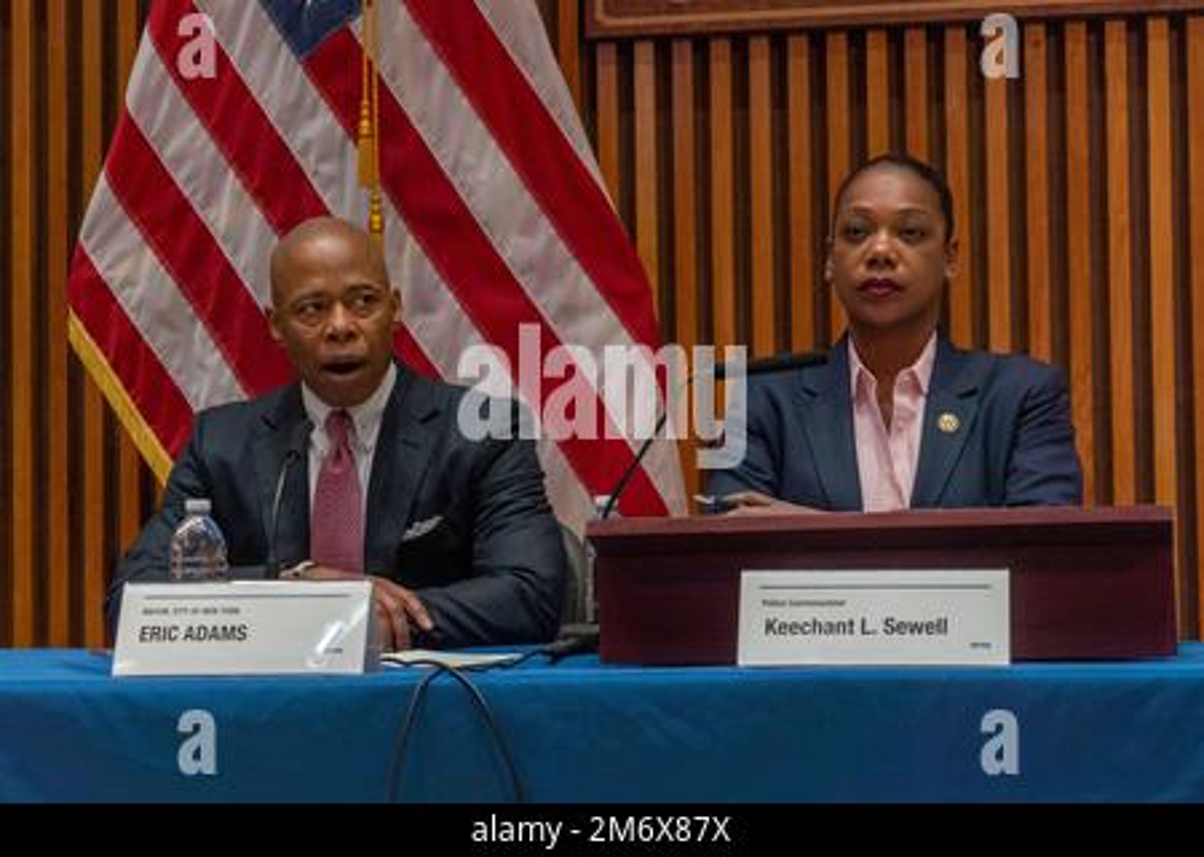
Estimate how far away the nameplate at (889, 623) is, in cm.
424.4
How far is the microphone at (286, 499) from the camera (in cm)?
638.3
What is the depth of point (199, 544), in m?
6.00
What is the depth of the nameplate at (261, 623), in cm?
444.3
